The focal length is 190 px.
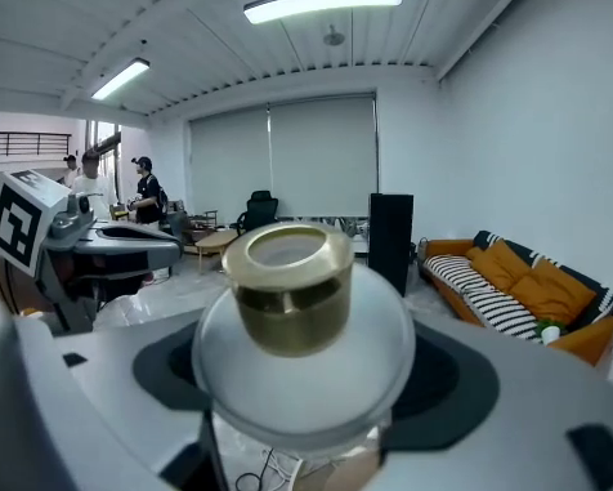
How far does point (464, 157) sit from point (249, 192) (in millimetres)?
3496

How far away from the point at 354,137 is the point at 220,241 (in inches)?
104.70

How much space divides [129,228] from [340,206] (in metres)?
3.172

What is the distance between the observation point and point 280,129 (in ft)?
9.706

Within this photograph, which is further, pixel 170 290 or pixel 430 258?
pixel 170 290

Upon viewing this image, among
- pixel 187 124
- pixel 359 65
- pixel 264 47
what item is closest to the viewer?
pixel 264 47

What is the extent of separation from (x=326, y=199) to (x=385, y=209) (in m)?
1.569

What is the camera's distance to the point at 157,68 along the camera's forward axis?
1.639m

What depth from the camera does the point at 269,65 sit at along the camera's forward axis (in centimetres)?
209.1

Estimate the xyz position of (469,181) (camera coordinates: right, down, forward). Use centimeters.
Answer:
(211.6, -76.1, 198.2)

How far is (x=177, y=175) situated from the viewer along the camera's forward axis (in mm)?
3436

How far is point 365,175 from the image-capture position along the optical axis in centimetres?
295.4

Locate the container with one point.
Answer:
(291, 300)

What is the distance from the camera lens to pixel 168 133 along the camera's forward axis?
3.204 m

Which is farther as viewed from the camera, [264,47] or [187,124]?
[187,124]

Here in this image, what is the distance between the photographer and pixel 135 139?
134.80 inches

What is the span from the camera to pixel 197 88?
246.1 cm

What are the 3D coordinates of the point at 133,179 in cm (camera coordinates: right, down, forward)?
(-436.9, -148.2, 375.3)
